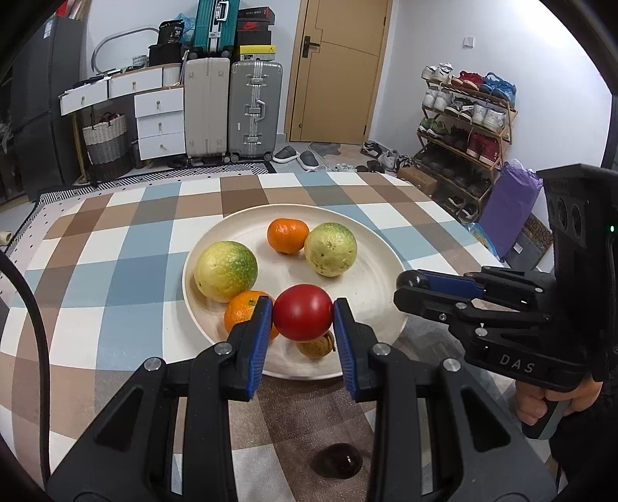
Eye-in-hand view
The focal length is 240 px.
**Question:** What's the z-distance of point <368, 297> from the camera? A rough figure will do. Answer in a sentence.
**Answer:** From where the picture was taken, point <368, 297> is about 24 centimeters away.

**Question:** In this picture, how far from the camera is the cream plate located at <370, 247>? A rough figure will do. Answer in a sentence.
**Answer:** The distance from the camera to the cream plate located at <370, 247> comes out to 29 centimeters.

**Question:** I'm wondering how far the red tomato located at <303, 317> is from point <137, 223>. A rough figure will do. Answer in a sentence.
**Answer:** Point <137, 223> and the red tomato located at <303, 317> sit about 31 centimeters from each other.

